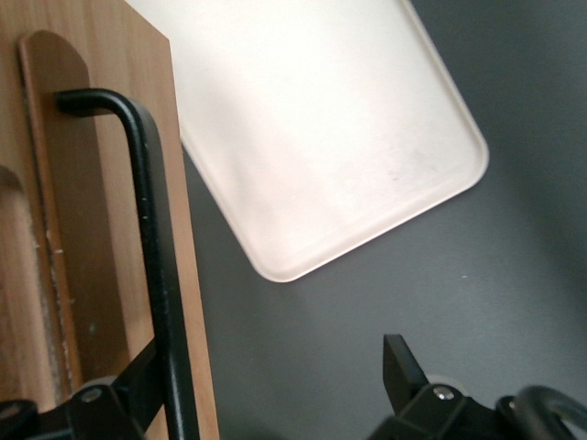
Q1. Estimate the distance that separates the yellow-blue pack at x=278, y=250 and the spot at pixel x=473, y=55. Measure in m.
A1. No yellow-blue pack in view, so I can't say.

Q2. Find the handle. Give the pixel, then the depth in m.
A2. x=161, y=257, 0.126 meters

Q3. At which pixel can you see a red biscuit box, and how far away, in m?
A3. I can't see the red biscuit box here.

